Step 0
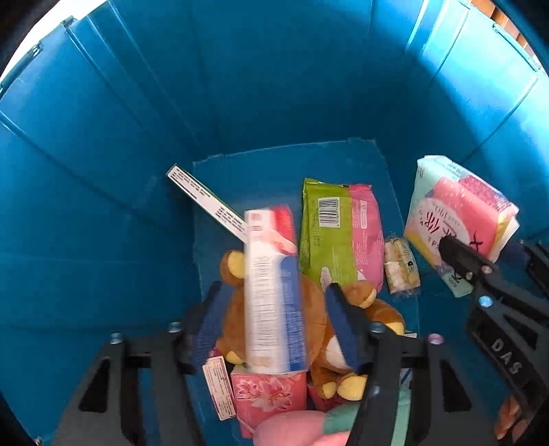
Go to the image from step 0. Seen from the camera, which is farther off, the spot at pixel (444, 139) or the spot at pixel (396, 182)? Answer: The spot at pixel (396, 182).
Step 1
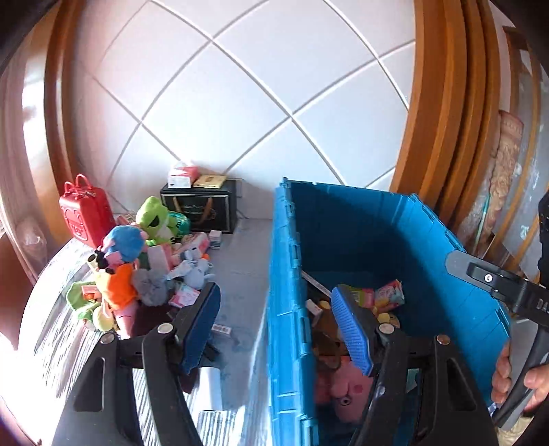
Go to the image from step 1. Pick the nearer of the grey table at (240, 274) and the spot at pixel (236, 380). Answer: The spot at pixel (236, 380).
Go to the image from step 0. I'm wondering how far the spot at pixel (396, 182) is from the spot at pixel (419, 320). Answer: 0.189 m.
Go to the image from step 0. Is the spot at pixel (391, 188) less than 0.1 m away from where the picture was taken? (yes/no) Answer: No.
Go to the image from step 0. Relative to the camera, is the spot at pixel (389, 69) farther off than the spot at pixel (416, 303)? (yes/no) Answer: No.
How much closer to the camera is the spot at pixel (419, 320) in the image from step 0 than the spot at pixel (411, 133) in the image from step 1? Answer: 0.344 m.
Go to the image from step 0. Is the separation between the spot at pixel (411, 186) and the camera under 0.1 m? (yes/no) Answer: No.
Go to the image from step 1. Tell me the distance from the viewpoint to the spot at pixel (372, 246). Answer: 0.592 m.
